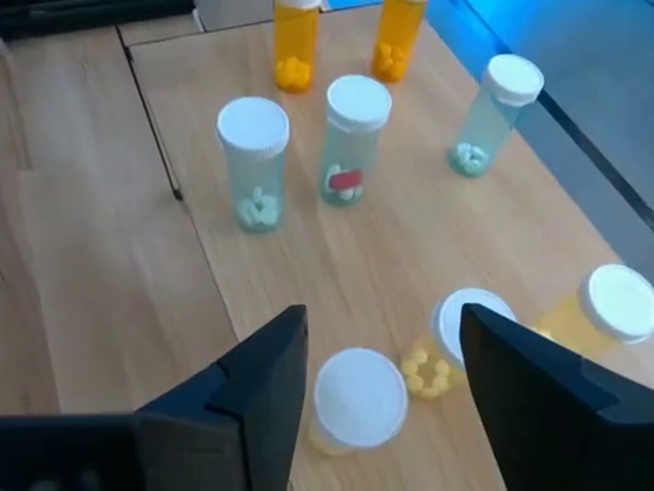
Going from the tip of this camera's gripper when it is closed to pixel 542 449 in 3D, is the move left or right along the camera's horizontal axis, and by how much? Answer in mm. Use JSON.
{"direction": "right", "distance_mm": 18}

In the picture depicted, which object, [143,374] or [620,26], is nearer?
[143,374]

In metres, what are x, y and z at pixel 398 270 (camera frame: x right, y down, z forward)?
(0.035, 0.012, 0.210)

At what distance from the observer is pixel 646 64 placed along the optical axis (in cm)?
204.5

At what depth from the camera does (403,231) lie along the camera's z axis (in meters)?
0.22

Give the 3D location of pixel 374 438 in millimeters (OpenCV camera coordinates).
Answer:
(13, 51, 116)

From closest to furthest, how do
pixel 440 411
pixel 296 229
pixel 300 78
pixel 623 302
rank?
pixel 623 302, pixel 440 411, pixel 296 229, pixel 300 78

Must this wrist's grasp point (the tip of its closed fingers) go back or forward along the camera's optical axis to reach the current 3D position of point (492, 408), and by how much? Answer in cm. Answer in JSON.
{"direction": "back", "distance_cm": 2.2}

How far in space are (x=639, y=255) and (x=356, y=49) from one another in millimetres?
1599

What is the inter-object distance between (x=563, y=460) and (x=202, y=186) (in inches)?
7.71

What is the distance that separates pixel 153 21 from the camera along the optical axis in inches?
19.54

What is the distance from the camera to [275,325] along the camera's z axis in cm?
9.2

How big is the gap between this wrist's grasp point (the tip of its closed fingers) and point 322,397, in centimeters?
3.0

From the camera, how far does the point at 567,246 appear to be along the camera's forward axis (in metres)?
0.23

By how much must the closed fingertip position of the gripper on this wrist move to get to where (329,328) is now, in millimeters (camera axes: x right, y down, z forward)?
(-15, 17, 84)

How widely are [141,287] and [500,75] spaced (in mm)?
289

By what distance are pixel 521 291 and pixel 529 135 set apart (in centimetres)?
172.7

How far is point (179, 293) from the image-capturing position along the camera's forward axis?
0.35m

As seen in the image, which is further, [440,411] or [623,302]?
[440,411]

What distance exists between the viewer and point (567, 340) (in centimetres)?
16.3

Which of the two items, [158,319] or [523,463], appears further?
[158,319]

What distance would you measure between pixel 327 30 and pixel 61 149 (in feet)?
0.87

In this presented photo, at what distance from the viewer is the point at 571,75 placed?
6.372 feet

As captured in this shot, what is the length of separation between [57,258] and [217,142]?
0.653ft

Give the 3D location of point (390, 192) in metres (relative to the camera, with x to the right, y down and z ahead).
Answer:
(0.034, -0.028, 0.232)

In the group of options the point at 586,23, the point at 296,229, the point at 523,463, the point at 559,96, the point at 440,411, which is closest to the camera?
the point at 523,463

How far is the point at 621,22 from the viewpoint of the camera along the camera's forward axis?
220.5 cm
